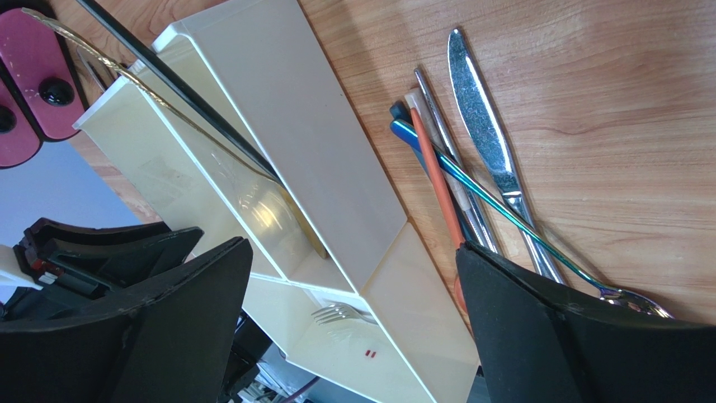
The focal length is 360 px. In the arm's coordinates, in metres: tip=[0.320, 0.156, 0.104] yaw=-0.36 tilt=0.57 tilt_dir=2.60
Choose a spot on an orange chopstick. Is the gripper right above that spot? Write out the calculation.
Orange chopstick: pixel (426, 144)
Going straight down, the gripper lands at: (428, 146)
Error right in the picture ≈ -0.001 m
Error up in the picture ≈ 0.001 m
Picture right, in the arm's axes = (cos(yaw), sin(yaw)) = (cos(-0.36), sin(-0.36)) = (0.936, -0.352)
Picture up, in the arm's axes = (-sin(yaw), cos(yaw)) = (0.352, 0.936)
Move = error right · picture right + error up · picture up = -0.001 · (0.936, -0.352) + 0.001 · (0.352, 0.936) = (-0.001, 0.001) m
New position = tip + move = (0.320, 0.156) + (-0.001, 0.001) = (0.319, 0.157) m
Length of the move = √((-0.001)² + 0.001²) = 0.001 m
Lined up (within 0.02 m)? 0.001 < 0.02, so yes
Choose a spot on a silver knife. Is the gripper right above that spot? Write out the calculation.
Silver knife: pixel (478, 113)
Going straight down, the gripper lands at: (428, 146)
Error right in the picture ≈ 0.020 m
Error up in the picture ≈ 0.021 m
Picture right, in the arm's axes = (cos(yaw), sin(yaw)) = (cos(-0.36), sin(-0.36)) = (0.936, -0.352)
Picture up, in the arm's axes = (-sin(yaw), cos(yaw)) = (0.352, 0.936)
Move = error right · picture right + error up · picture up = 0.020 · (0.936, -0.352) + 0.021 · (0.352, 0.936) = (0.026, 0.013) m
New position = tip + move = (0.320, 0.156) + (0.026, 0.013) = (0.346, 0.169) m
Length of the move = √(0.026² + 0.013²) = 0.029 m
Lined up (within 0.02 m)? 0.029 ≥ 0.02, so no
